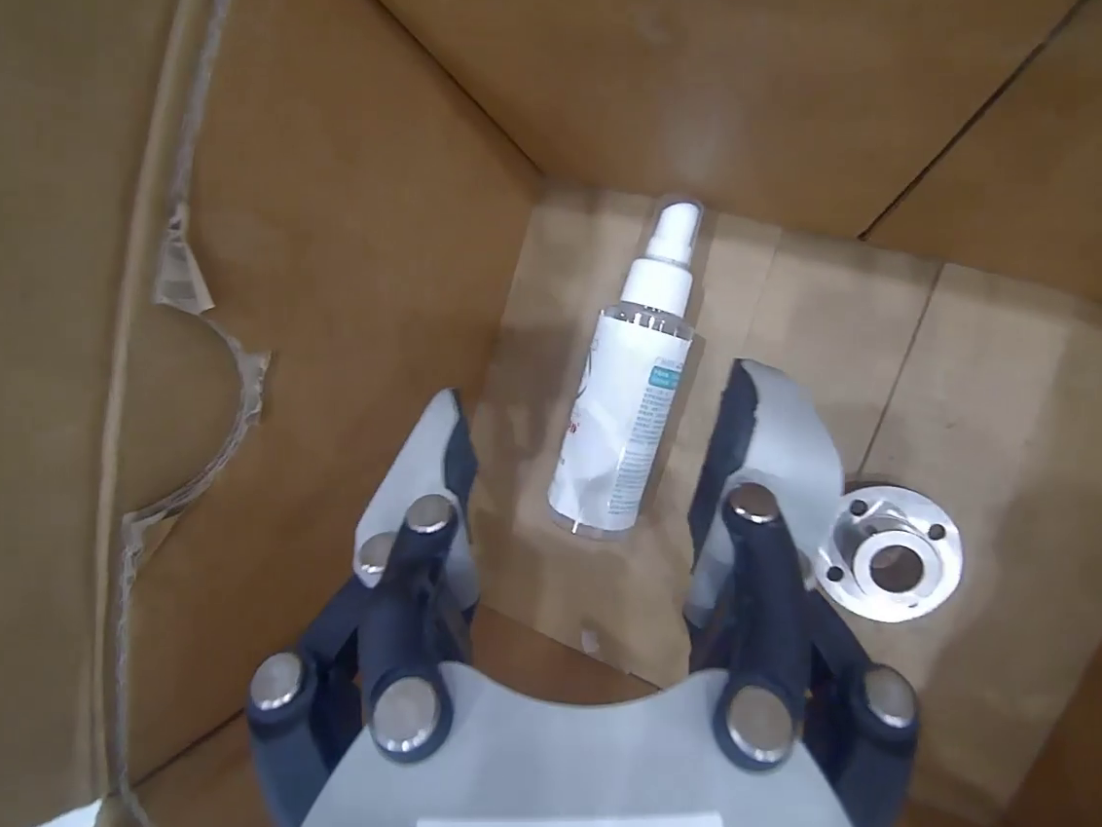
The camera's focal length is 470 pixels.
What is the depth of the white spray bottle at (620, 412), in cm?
18.8
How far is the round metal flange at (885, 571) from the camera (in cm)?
19.0
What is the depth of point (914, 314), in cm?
18.1
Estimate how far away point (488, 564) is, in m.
0.245
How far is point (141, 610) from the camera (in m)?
0.113
